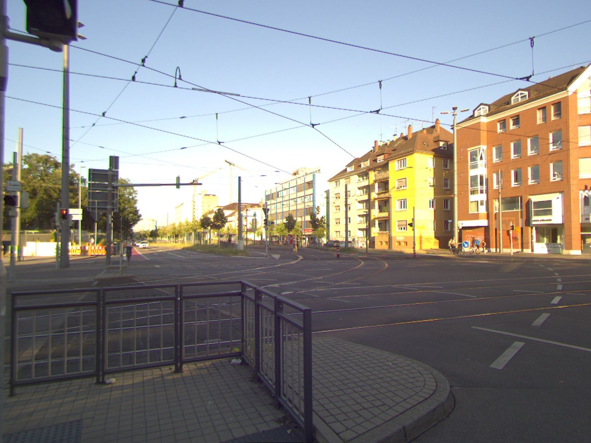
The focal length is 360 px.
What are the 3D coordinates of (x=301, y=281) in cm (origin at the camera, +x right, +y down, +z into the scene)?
(18, 201, 1258)

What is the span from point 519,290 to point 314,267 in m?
9.24

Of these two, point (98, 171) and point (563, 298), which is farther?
point (98, 171)

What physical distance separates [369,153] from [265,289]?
68.3 m

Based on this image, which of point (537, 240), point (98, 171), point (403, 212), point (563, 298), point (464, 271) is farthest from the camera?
point (403, 212)

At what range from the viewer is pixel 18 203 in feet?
42.0

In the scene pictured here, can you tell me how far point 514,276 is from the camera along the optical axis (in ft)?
47.2

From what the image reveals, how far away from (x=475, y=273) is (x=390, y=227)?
156ft

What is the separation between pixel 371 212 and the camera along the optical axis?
71.0 metres

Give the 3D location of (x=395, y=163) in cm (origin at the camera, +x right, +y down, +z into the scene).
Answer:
(1673, -941, 6182)

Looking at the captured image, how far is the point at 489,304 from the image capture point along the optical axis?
28.1ft

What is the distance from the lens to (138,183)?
24879 millimetres

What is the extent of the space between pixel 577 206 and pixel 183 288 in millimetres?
43794

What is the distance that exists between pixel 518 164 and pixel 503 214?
599cm

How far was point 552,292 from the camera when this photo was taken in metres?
10.3

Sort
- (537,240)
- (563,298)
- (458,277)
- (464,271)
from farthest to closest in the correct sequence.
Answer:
(537,240), (464,271), (458,277), (563,298)

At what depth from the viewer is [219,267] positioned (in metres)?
18.5

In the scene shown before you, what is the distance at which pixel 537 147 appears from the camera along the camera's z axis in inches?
1660

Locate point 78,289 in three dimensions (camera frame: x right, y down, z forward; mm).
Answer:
(-6380, 1941, 10470)

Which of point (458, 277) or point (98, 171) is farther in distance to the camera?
point (98, 171)

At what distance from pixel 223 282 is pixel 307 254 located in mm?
20204

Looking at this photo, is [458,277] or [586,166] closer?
[458,277]

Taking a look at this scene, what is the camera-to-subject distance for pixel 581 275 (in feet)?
48.2
